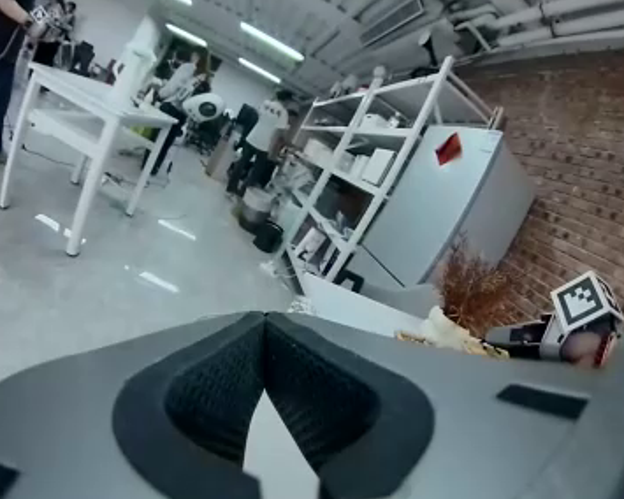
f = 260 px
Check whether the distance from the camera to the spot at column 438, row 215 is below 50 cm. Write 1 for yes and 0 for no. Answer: 0
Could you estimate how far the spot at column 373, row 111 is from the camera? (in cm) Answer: 257.4
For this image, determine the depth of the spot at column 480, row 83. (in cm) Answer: 192.9
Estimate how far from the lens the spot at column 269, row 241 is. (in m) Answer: 2.600
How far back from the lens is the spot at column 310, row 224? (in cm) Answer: 256.4
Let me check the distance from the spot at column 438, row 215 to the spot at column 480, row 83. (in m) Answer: 1.674
